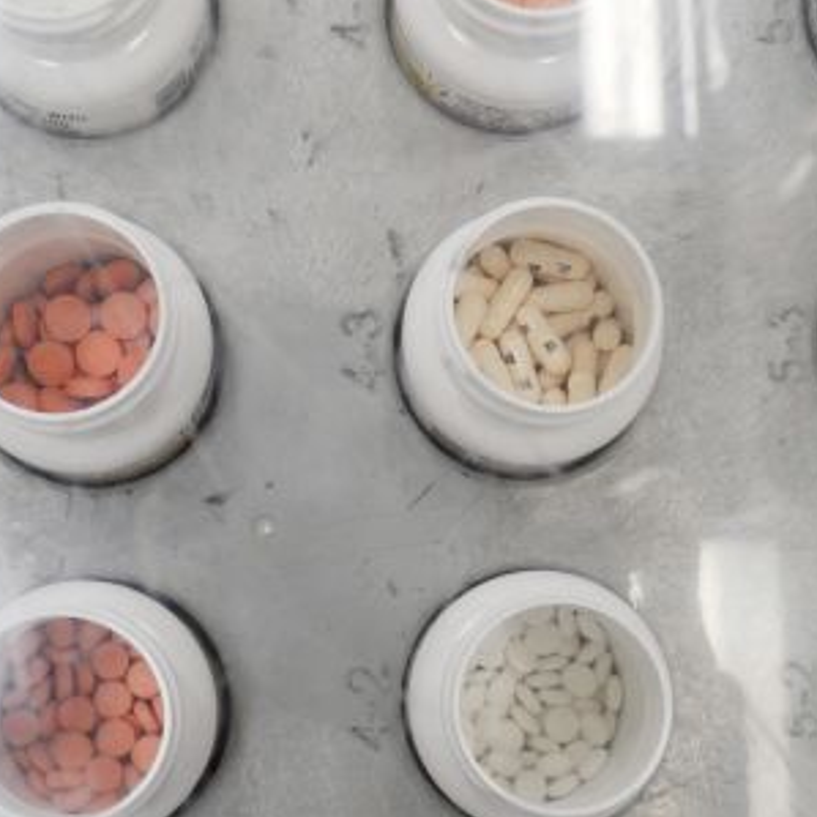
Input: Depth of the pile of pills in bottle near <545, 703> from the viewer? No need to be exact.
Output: 308 millimetres.
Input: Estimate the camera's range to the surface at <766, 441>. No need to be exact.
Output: 319 millimetres.
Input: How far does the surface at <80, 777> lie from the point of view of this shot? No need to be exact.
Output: 303 millimetres.
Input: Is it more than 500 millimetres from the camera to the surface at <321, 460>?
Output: No.
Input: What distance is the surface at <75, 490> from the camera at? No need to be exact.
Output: 313 millimetres.
